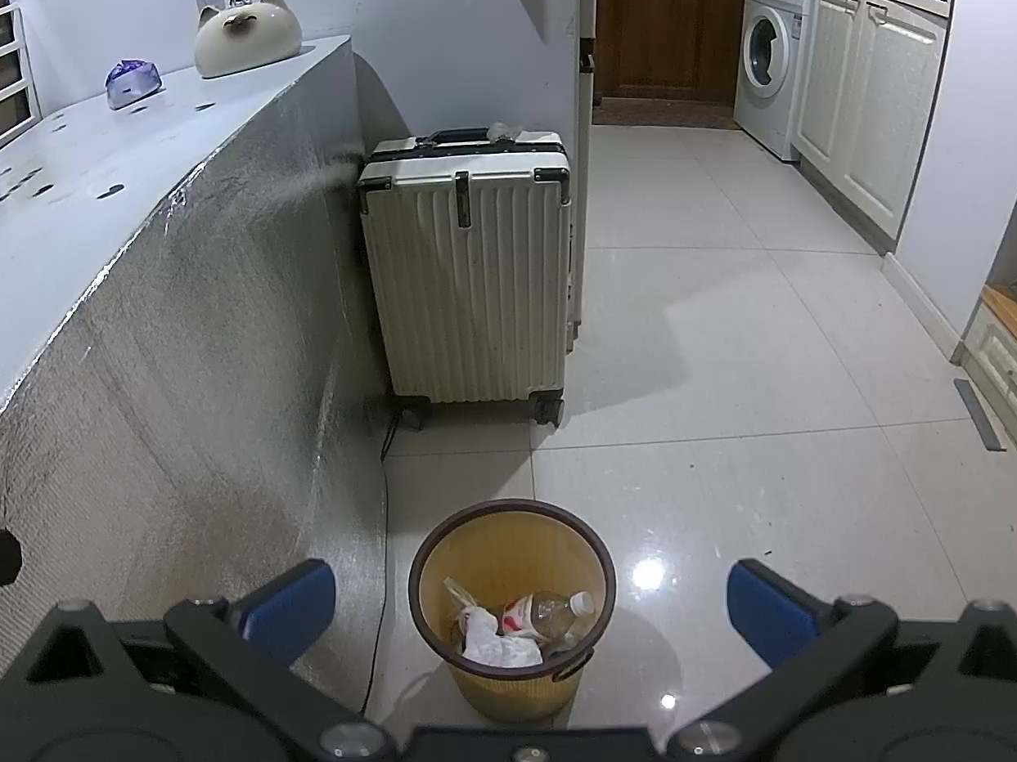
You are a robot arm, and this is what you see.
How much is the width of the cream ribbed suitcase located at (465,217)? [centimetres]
Around 34 cm across.
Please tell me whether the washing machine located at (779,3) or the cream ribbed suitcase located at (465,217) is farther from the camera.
The farther one is the washing machine.
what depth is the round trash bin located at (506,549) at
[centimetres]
It's 81 cm away.
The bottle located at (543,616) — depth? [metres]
0.78 m, roughly.
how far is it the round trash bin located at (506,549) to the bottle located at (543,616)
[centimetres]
I get 10 cm.
